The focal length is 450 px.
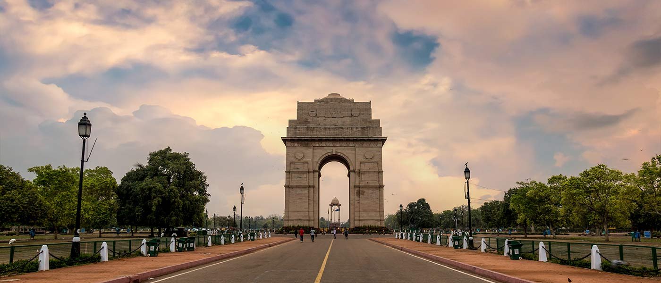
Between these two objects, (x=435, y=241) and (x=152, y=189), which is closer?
(x=435, y=241)

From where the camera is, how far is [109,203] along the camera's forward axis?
62.2 meters

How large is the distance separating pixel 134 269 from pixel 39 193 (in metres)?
45.3

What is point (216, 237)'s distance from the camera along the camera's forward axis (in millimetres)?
37688

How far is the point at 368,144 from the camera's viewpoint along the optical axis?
7688 centimetres

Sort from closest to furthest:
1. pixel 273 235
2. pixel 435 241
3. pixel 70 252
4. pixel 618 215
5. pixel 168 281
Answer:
pixel 168 281 < pixel 70 252 < pixel 435 241 < pixel 618 215 < pixel 273 235

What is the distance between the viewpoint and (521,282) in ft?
42.1

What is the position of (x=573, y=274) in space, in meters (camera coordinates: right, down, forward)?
(7.97, 4.37, 14.88)

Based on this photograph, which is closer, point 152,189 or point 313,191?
point 152,189

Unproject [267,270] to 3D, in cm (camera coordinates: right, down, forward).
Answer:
(-228, 469, 1642)

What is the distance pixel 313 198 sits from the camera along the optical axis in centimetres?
7438

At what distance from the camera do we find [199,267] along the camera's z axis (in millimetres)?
18641

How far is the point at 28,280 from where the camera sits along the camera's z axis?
1360 cm

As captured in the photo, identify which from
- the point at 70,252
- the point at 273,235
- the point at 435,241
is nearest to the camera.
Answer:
the point at 70,252

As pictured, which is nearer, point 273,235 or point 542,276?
point 542,276

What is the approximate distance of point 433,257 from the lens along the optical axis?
22.9 m

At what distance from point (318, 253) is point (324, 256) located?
261 cm

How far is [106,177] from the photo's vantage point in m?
69.7

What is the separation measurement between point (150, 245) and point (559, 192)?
186ft

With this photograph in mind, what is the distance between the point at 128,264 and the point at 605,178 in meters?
48.5

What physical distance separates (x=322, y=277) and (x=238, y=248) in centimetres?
1819

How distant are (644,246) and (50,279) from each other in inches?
737

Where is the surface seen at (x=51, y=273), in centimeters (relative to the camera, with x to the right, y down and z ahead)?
(-958, 453, 1559)
